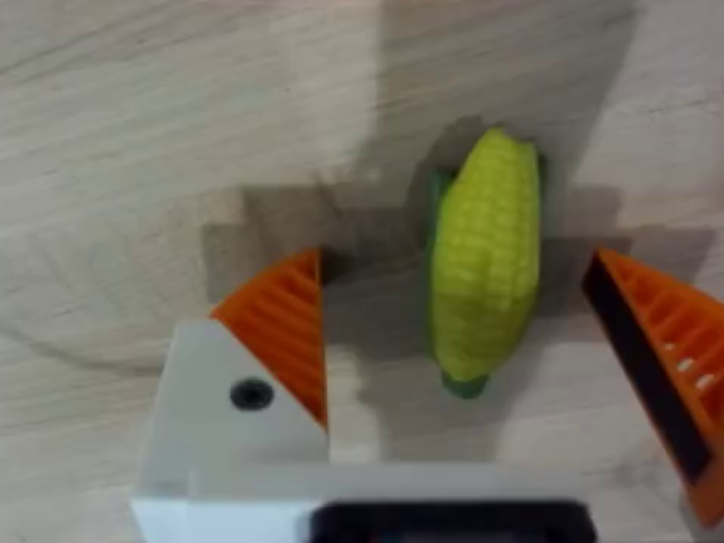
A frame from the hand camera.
Question: Which is further off, the vegetable at pixel (486, 257) or the spot at pixel (76, 414)? Tell me briefly.
Answer: The spot at pixel (76, 414) is the farther one.

Question: Can you estimate how far the vegetable at pixel (486, 257) is from the spot at pixel (293, 38)? Use cm. Tell me briefly.
Answer: 9 cm

Question: Which is nearest the camera out of the spot at pixel (537, 77) and the spot at pixel (82, 326)? Tell me briefly.
Answer: Pretty sure it's the spot at pixel (537, 77).

